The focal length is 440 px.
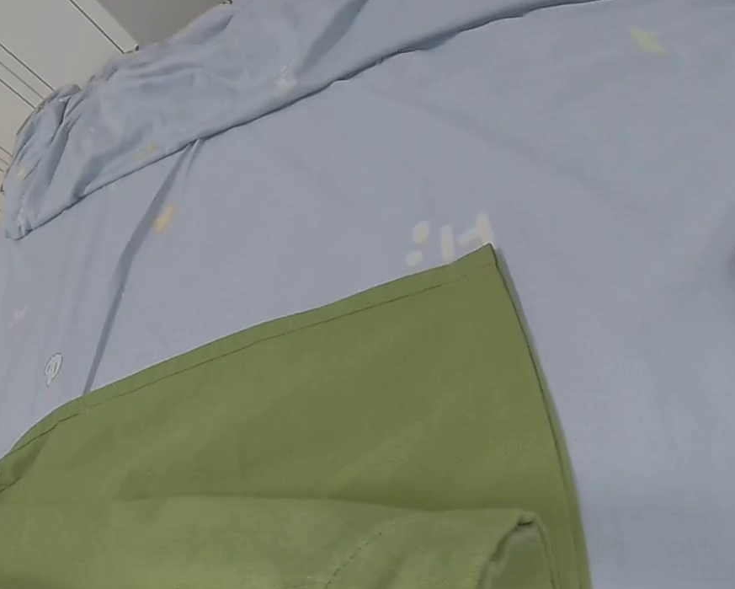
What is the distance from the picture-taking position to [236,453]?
220 mm

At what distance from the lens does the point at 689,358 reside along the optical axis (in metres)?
0.16

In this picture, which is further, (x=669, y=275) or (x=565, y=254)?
(x=565, y=254)

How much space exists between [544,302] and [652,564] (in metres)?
0.12

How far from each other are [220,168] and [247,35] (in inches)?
6.60

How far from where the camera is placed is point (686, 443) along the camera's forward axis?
14.2 cm

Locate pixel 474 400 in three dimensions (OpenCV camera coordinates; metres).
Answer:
(0.047, 0.045, 0.183)

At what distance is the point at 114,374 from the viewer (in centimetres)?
32.8

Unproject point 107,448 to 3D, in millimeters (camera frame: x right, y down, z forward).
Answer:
(-192, 101, 275)

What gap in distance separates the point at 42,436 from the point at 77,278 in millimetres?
201

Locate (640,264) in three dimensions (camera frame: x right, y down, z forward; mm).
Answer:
(129, -21, 193)

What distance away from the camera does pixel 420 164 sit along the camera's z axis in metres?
0.30

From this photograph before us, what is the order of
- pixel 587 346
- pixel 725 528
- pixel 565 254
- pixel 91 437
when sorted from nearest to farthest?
pixel 725 528 → pixel 587 346 → pixel 565 254 → pixel 91 437

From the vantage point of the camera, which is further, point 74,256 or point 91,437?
point 74,256

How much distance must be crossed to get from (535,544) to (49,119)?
1.12m

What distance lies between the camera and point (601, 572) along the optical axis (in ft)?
0.42

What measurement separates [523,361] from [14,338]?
2.048 ft

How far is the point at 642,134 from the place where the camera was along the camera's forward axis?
0.24 metres

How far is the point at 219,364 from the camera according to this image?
0.890 feet

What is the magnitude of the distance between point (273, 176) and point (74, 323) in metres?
0.26

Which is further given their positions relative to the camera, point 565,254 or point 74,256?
point 74,256

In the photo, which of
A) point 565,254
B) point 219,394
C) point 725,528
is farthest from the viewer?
point 219,394

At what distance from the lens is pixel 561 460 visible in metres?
0.16
